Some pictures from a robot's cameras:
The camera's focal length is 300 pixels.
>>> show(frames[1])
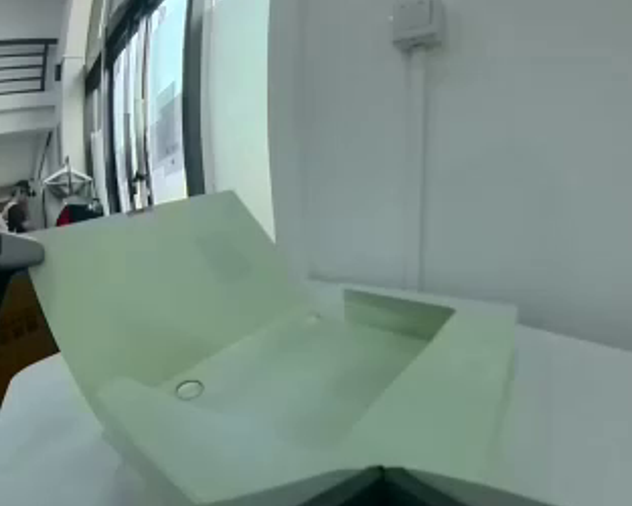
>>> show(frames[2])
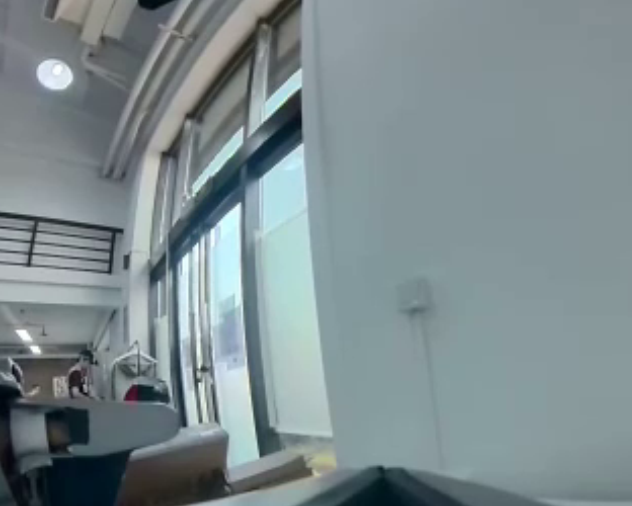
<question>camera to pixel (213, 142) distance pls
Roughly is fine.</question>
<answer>About 365cm from the camera.</answer>
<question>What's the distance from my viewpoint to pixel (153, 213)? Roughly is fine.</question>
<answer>Its depth is about 474cm.</answer>
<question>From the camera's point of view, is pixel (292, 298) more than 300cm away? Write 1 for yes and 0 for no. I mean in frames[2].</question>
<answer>0</answer>
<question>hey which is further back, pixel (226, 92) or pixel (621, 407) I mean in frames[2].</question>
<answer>It would be pixel (226, 92).</answer>
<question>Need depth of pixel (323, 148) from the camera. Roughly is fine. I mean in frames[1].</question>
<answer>66cm, roughly.</answer>
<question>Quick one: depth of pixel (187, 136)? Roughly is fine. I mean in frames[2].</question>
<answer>It's about 443cm away.</answer>
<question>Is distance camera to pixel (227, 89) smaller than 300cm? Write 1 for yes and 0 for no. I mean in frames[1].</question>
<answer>1</answer>
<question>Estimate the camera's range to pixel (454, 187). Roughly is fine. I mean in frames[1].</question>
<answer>48cm or so.</answer>
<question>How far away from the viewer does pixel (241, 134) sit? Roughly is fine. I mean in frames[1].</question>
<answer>About 140cm.</answer>
